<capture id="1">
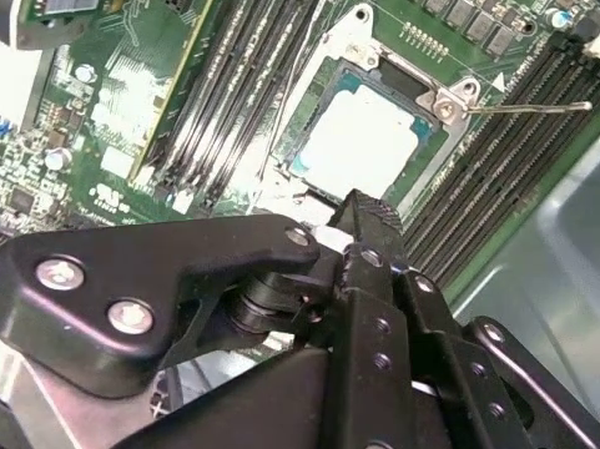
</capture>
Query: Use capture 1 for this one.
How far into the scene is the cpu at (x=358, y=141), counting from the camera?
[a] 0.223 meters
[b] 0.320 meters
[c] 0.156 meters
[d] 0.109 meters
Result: [a]
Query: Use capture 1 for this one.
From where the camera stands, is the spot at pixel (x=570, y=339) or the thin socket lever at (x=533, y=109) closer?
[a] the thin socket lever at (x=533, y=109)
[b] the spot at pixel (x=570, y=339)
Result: [b]
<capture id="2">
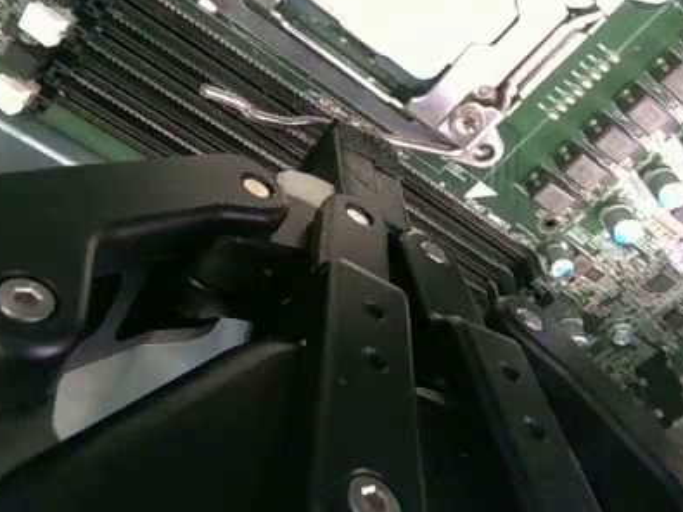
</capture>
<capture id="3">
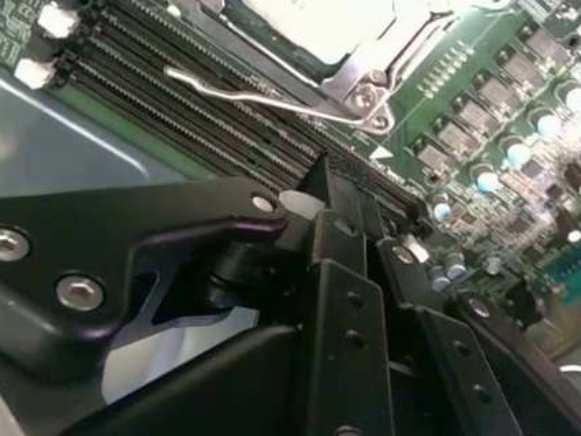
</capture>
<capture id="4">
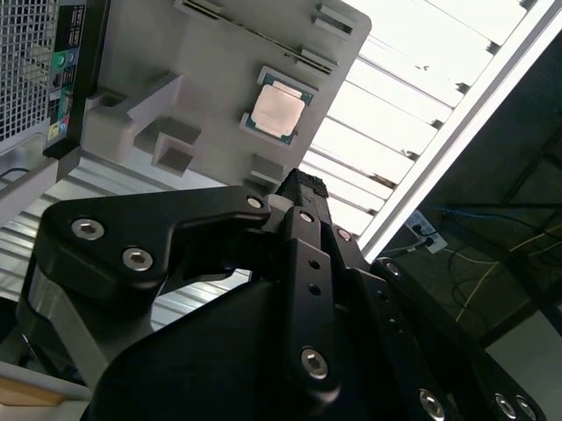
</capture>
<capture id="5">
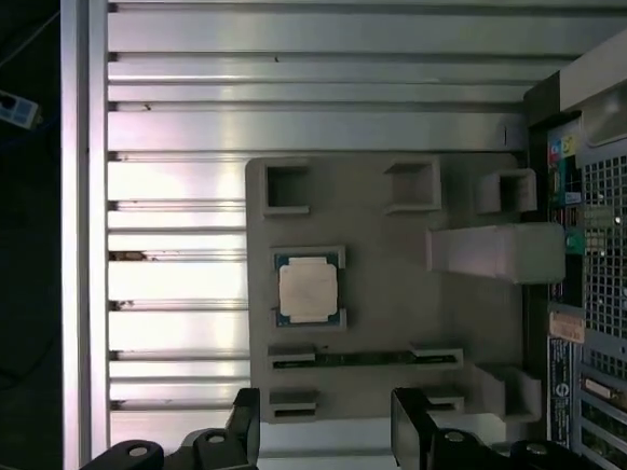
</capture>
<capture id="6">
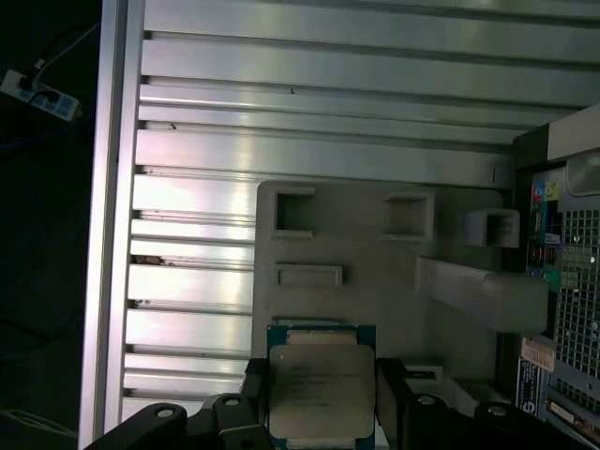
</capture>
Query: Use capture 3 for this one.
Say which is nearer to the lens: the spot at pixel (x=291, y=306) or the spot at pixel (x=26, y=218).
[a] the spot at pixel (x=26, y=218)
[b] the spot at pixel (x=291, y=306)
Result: [a]
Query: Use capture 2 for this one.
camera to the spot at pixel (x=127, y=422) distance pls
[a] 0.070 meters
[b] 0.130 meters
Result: [a]
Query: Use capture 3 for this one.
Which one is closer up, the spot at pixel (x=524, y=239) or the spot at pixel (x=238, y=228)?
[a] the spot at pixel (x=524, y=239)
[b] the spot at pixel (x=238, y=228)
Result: [b]
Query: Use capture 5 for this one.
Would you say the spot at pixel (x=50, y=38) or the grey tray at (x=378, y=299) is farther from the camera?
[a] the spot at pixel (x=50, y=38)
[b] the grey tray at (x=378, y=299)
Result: [a]
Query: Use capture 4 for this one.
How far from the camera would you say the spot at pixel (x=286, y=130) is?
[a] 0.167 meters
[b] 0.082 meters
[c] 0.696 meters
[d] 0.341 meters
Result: [d]
